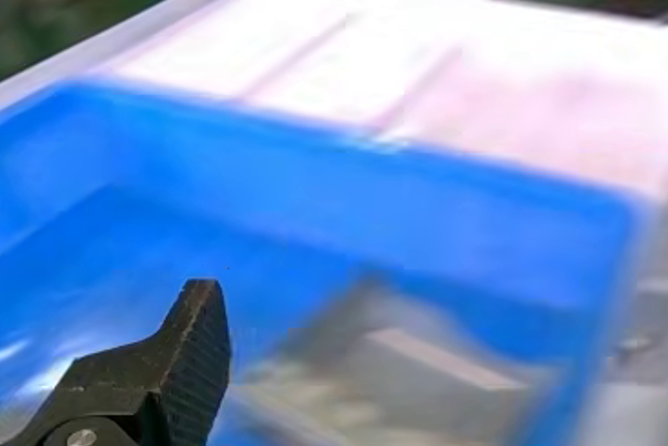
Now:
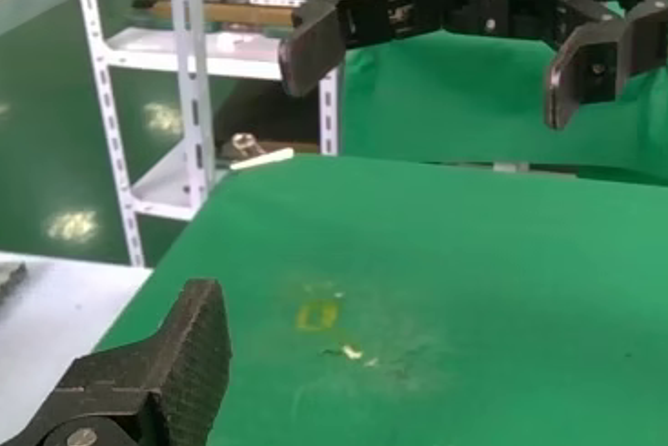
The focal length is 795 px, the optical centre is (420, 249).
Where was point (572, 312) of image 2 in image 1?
out of view
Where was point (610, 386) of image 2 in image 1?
out of view
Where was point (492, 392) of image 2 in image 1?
out of view
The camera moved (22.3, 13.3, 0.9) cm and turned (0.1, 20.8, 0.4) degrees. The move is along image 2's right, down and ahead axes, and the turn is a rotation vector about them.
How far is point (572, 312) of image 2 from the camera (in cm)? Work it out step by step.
Same point in image 1: out of view, so can't triangulate
Depth by eye ≈ 69.6 cm
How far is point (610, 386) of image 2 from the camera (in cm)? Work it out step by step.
Same point in image 1: out of view, so can't triangulate
Depth by eye ≈ 61.9 cm
